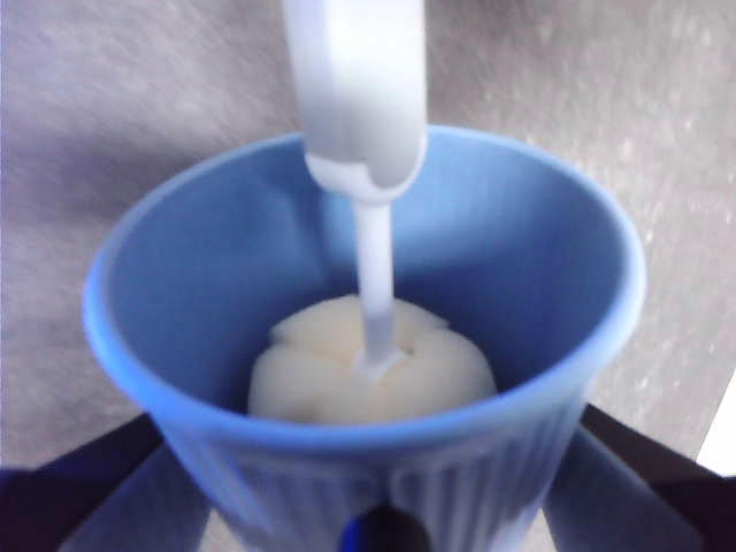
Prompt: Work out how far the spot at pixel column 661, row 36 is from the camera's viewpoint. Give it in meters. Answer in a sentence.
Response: The range from the camera to the spot at pixel column 661, row 36 is 0.275 m.

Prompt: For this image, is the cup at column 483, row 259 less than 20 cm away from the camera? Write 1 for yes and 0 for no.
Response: 1

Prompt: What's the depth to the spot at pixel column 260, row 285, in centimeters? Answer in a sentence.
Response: The spot at pixel column 260, row 285 is at a depth of 11.3 cm.

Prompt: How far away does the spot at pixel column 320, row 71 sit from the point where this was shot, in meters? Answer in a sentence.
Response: Along the camera's viewing axis, the spot at pixel column 320, row 71 is 0.064 m out.

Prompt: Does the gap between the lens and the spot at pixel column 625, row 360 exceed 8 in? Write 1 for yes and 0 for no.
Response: 1

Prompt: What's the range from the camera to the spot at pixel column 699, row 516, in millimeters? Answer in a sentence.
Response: Looking through the camera, the spot at pixel column 699, row 516 is about 62 mm away.

